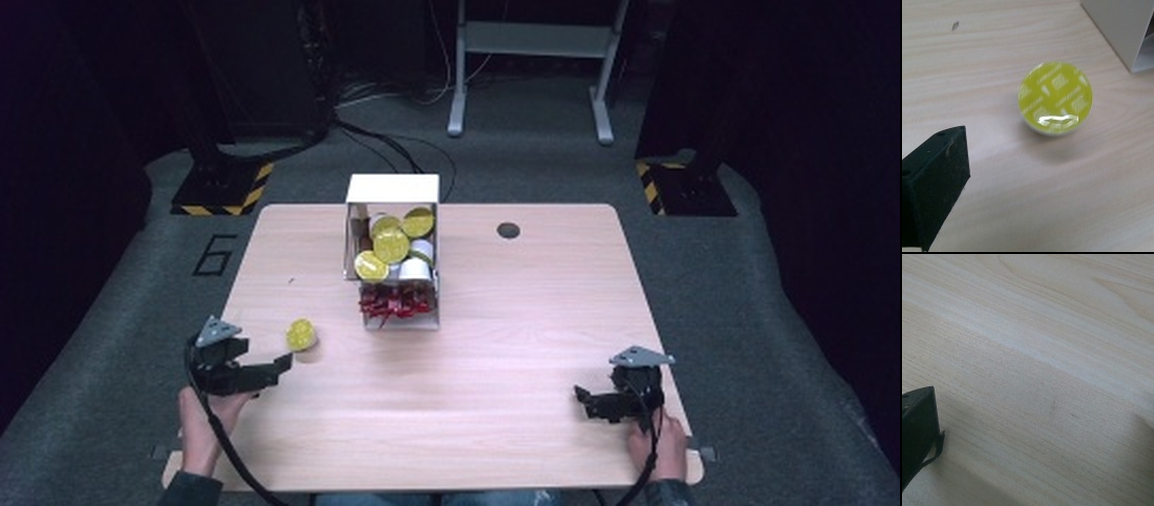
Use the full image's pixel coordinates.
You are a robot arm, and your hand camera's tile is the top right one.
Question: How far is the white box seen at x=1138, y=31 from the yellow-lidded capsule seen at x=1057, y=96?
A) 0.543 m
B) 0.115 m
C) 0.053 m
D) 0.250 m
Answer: B

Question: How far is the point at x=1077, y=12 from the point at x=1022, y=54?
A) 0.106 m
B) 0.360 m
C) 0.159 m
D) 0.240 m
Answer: A

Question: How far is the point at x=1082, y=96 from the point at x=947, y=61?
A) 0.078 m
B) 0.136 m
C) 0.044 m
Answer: B

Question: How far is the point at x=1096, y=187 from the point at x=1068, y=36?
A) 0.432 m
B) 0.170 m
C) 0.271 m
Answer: B

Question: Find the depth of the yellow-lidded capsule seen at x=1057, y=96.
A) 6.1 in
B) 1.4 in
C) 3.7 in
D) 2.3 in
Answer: A

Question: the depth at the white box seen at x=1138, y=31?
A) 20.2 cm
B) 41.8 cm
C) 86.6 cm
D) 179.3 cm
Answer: A

